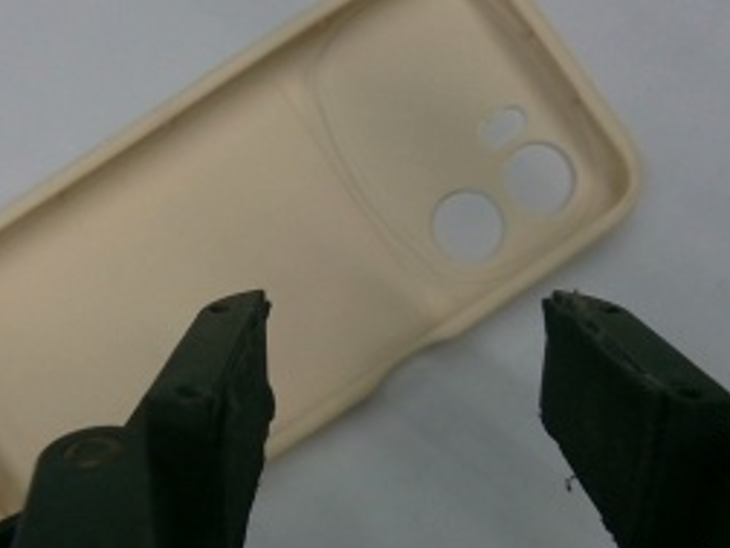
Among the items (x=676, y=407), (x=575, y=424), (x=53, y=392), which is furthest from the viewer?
(x=53, y=392)

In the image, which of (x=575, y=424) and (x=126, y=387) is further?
(x=126, y=387)

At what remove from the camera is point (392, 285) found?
0.15m

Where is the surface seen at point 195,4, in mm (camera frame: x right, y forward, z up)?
(-42, 156, 66)

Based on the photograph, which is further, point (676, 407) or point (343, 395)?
point (343, 395)

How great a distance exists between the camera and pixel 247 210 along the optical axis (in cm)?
15.1

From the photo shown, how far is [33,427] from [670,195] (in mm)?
164

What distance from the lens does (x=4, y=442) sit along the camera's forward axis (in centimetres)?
14.5

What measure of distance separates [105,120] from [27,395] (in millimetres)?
69

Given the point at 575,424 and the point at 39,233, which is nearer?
the point at 575,424

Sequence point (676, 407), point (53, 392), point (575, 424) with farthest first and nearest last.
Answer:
point (53, 392)
point (575, 424)
point (676, 407)

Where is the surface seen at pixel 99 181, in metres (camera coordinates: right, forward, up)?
(-0.064, 0.150, 0.022)

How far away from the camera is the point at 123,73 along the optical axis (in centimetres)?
15.4

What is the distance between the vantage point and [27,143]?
15.2 cm

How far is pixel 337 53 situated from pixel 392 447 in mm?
96

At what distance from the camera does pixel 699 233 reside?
0.16m

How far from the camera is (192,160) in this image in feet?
0.50

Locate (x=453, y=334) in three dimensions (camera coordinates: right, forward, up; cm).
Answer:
(2.1, 15.0, -1.5)

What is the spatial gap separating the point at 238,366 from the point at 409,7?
0.374ft

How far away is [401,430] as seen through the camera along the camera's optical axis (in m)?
0.15

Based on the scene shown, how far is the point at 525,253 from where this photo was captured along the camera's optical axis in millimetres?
154

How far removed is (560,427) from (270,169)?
0.09 m

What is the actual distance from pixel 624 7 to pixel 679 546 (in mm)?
134
